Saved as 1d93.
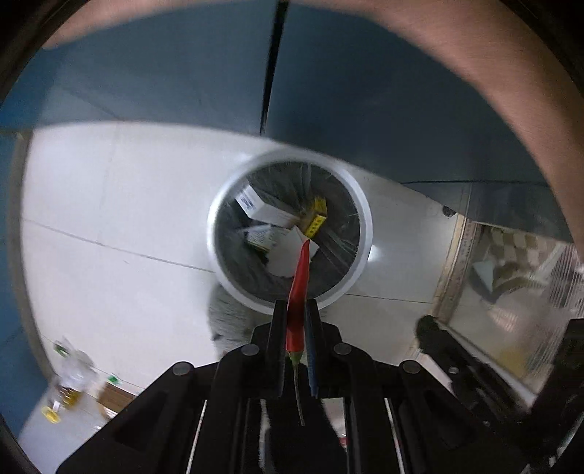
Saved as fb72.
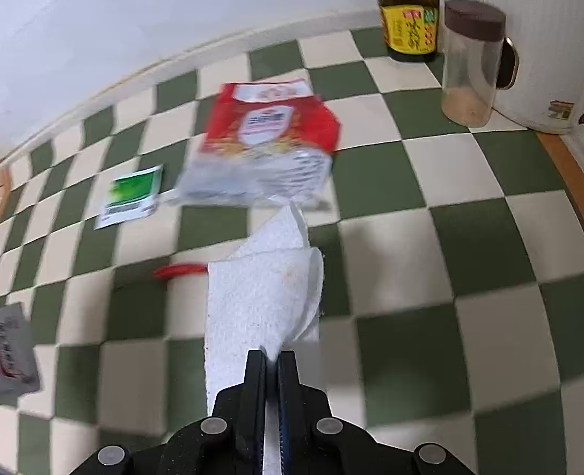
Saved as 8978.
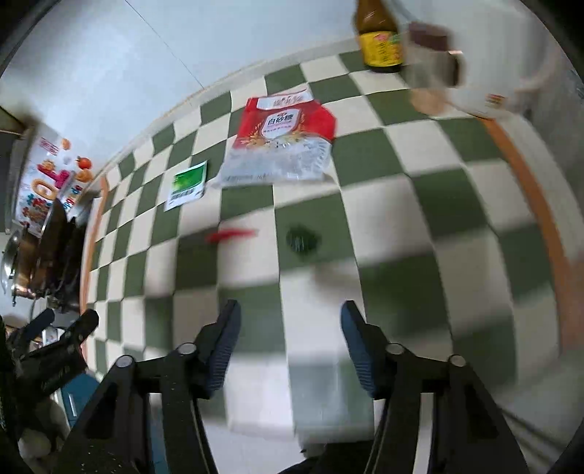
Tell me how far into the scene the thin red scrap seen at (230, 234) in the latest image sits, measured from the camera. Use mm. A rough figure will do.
~249mm
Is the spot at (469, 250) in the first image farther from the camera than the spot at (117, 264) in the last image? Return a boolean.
True
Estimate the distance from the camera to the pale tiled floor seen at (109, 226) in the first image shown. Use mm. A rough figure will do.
~512mm
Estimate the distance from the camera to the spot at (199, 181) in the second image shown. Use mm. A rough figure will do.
~326mm
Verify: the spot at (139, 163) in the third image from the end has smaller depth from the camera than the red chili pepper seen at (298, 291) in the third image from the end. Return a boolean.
False
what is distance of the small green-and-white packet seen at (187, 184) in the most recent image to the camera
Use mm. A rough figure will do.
~308mm
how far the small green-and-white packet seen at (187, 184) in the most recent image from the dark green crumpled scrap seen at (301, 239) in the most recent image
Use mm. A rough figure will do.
~210mm
